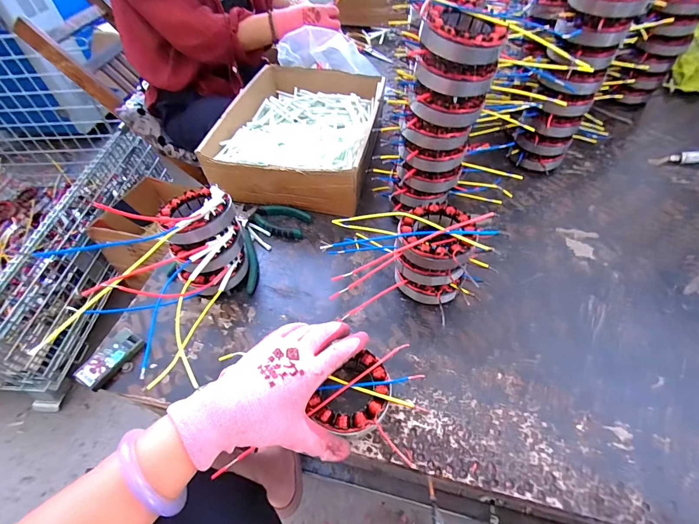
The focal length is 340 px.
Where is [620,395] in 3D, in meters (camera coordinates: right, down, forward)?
(0.283, 0.139, 0.359)

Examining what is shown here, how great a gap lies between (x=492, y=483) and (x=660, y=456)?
162 millimetres

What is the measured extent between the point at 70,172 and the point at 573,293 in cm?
158.6

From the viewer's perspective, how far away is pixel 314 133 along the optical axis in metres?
0.577

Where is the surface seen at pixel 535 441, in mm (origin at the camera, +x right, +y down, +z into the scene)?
(180, 174, 332)

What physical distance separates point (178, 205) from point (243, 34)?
521mm

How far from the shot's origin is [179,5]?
2.409ft

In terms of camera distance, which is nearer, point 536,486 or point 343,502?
point 536,486

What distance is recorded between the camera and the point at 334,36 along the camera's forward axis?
0.652 metres

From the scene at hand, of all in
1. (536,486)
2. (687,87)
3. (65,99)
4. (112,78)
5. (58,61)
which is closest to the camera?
(536,486)

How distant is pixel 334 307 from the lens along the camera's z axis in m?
0.436

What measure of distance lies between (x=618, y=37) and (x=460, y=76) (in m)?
0.271

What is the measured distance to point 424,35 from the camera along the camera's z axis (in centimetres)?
35.4

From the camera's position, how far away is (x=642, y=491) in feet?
1.000

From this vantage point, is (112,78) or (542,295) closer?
(542,295)

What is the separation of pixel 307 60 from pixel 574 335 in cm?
66.1

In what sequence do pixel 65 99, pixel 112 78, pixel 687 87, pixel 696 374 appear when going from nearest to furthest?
1. pixel 696 374
2. pixel 687 87
3. pixel 112 78
4. pixel 65 99

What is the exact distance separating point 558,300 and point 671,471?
0.621 feet

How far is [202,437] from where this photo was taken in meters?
0.247

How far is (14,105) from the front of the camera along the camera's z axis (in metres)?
1.047

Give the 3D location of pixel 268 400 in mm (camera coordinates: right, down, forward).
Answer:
(-65, 110, 274)

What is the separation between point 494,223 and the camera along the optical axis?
0.527 meters

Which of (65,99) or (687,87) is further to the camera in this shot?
(65,99)
